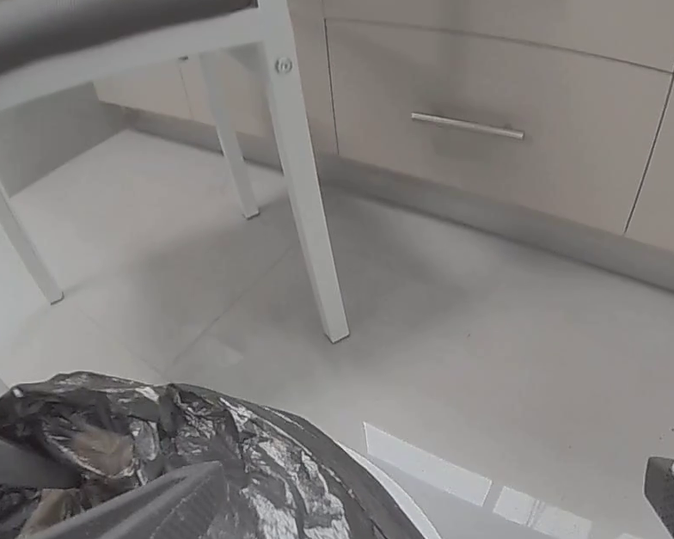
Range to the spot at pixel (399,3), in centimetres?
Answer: approximately 49.1 cm
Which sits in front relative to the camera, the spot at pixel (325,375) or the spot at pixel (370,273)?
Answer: the spot at pixel (325,375)
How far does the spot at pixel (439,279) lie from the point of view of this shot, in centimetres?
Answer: approximately 64.4 cm
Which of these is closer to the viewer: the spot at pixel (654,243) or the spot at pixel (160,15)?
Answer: the spot at pixel (160,15)
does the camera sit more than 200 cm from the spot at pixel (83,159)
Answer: no
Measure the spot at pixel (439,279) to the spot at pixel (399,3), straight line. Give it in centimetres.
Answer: approximately 38.4 cm
